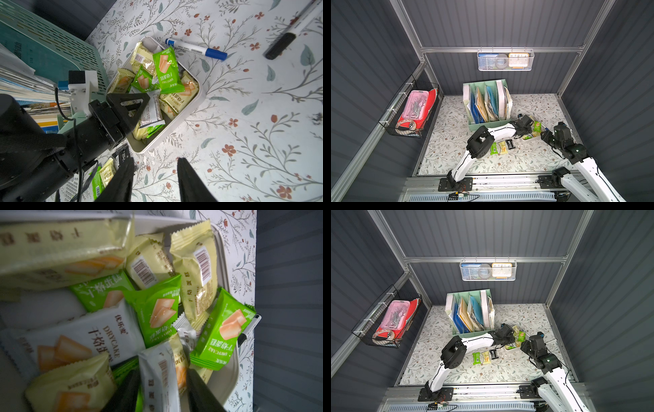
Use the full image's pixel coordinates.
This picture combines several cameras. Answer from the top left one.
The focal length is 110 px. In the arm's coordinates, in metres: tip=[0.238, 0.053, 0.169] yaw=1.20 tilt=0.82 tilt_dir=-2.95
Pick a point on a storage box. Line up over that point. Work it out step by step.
Storage box: pixel (177, 121)
Spot straight below the gripper: (196, 140)
Offset right in the image ≈ -0.026 m
Offset up in the image ≈ 0.036 m
Image right, in the arm's axes = (cos(yaw), sin(yaw)) = (cos(1.20), sin(1.20)) = (0.362, 0.932)
Image up, in the arm's axes = (-sin(yaw), cos(yaw)) = (-0.932, 0.362)
Move = offset right × image right + offset up × image up = -0.026 × (0.362, 0.932) + 0.036 × (-0.932, 0.362) = (-0.043, -0.011) m
Goal = tip + move = (0.238, 0.053) + (-0.043, -0.011) = (0.195, 0.042) m
Length of the move = √((-0.043)² + (-0.011)²) = 0.044 m
Lined up already (within 0.02 m)? 0.044 ≥ 0.02, so no
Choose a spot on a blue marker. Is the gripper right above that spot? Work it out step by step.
Blue marker: pixel (195, 48)
Spot straight below the gripper: (196, 140)
Offset right in the image ≈ 0.013 m
Offset up in the image ≈ 0.180 m
Image right, in the arm's axes = (cos(yaw), sin(yaw)) = (cos(1.20), sin(1.20)) = (0.362, 0.932)
Image up, in the arm's axes = (-sin(yaw), cos(yaw)) = (-0.932, 0.362)
Move = offset right × image right + offset up × image up = 0.013 × (0.362, 0.932) + 0.180 × (-0.932, 0.362) = (-0.163, 0.077) m
Goal = tip + move = (0.238, 0.053) + (-0.163, 0.077) = (0.075, 0.130) m
Length of the move = √((-0.163)² + 0.077²) = 0.180 m
Lined up (within 0.02 m)? 0.180 ≥ 0.02, so no
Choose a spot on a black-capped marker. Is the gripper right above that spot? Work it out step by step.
Black-capped marker: pixel (288, 34)
Spot straight below the gripper: (196, 140)
Offset right in the image ≈ 0.149 m
Offset up in the image ≈ 0.157 m
Image right, in the arm's axes = (cos(yaw), sin(yaw)) = (cos(1.20), sin(1.20)) = (0.362, 0.932)
Image up, in the arm's axes = (-sin(yaw), cos(yaw)) = (-0.932, 0.362)
Move = offset right × image right + offset up × image up = 0.149 × (0.362, 0.932) + 0.157 × (-0.932, 0.362) = (-0.092, 0.196) m
Goal = tip + move = (0.238, 0.053) + (-0.092, 0.196) = (0.146, 0.249) m
Length of the move = √((-0.092)² + 0.196²) = 0.217 m
Lined up (within 0.02 m)? 0.217 ≥ 0.02, so no
